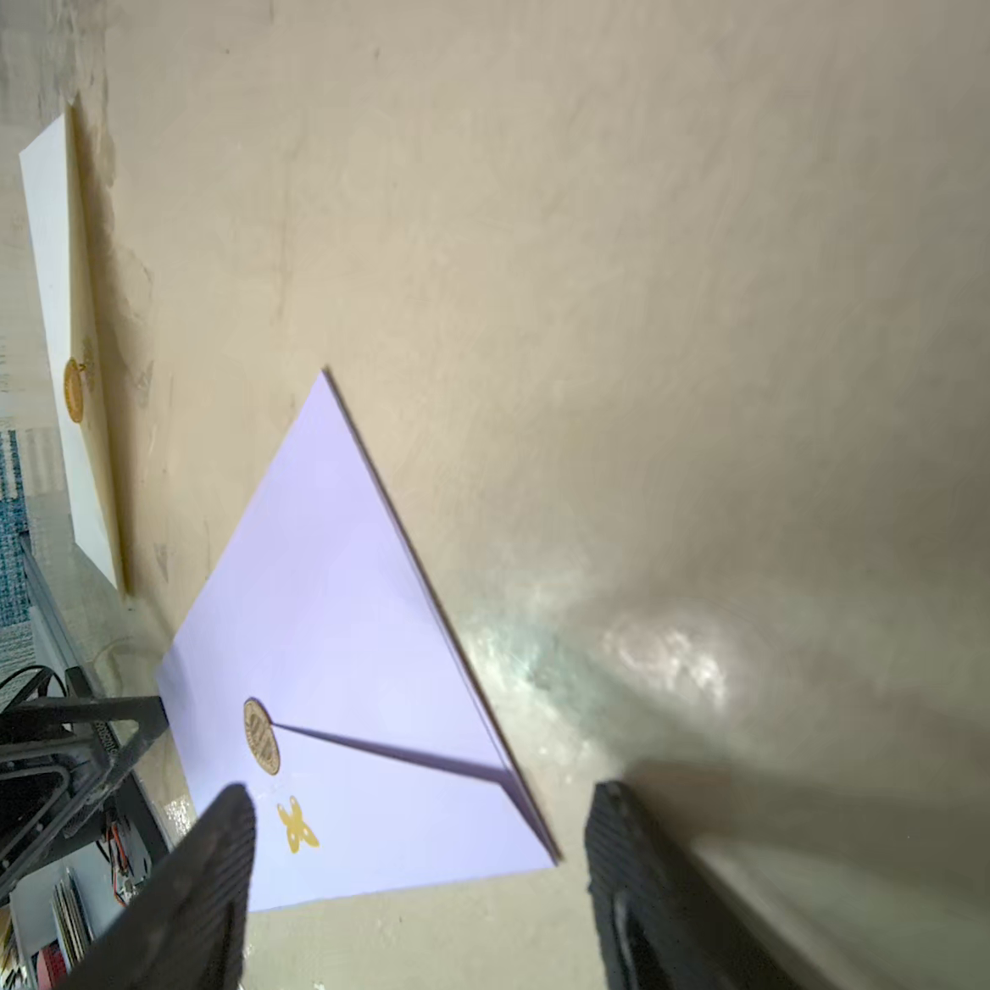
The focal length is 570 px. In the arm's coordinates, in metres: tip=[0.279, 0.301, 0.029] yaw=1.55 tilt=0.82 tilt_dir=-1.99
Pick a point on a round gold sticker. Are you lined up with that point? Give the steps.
Round gold sticker: at (259, 729)
Where the gripper would land if lowered vertically: (512, 764)
Error right in the image ≈ -0.113 m
Error up in the image ≈ -0.043 m, ignoring height (the point only appears above the landing spot because of the viewpoint)
Image right, in the arm's axes = (cos(yaw), sin(yaw)) = (cos(1.55), sin(1.55)) = (0.021, 1.000)
Image up, in the arm's axes = (-sin(yaw), cos(yaw)) = (-1.000, 0.021)
Move = error right × image right + error up × image up = -0.113 × (0.021, 1.000) + (-0.043) × (-1.000, 0.021) = (0.041, -0.114) m
Target = tip + move = (0.279, 0.301) + (0.041, -0.114) = (0.320, 0.187) m
Distance to move = √(0.041² + (-0.114)²) = 0.121 m
Lined up (within 0.02 m)? 0.121 ≥ 0.02, so no
